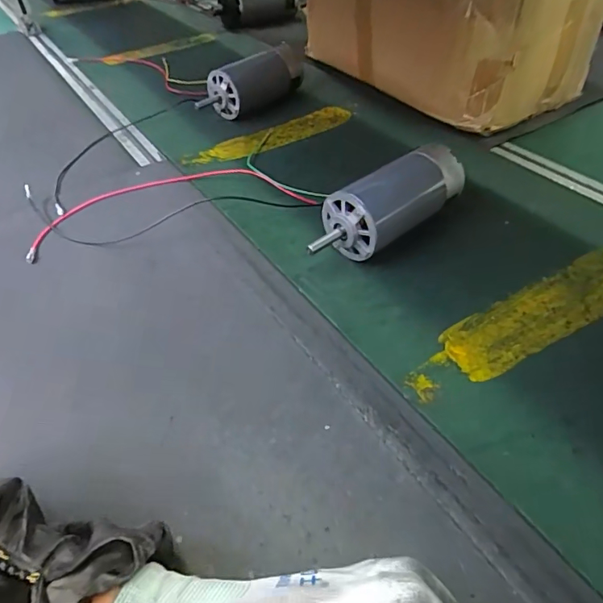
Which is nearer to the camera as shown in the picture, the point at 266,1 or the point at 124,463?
the point at 124,463

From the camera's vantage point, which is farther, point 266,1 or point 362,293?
point 266,1

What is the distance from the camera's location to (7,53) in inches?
44.48

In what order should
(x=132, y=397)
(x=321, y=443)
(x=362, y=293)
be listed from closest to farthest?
(x=321, y=443)
(x=132, y=397)
(x=362, y=293)

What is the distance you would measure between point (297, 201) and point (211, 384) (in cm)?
29.2

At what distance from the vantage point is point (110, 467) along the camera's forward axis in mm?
379

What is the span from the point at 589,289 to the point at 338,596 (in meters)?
0.43

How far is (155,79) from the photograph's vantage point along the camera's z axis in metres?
0.96

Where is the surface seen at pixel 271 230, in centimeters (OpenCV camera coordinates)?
(-3.8, -8.9, 58.5)

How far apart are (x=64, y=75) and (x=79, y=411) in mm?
898

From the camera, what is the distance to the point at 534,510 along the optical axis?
333 millimetres

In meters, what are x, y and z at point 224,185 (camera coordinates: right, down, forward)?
(-0.109, -0.166, 0.664)

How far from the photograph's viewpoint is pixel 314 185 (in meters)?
0.65

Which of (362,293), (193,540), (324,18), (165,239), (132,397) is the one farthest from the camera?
(324,18)

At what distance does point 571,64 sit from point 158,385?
2.536ft

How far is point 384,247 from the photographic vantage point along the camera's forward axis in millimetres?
538

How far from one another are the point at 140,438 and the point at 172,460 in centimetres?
3.8

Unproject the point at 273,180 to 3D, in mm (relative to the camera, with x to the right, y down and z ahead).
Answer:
(-39, -170, 657)

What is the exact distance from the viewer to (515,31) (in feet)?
2.16

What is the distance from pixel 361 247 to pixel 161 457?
29.2 cm

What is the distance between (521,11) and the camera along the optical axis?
63.7 cm

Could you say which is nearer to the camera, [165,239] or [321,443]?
[321,443]

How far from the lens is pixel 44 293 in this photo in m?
0.54
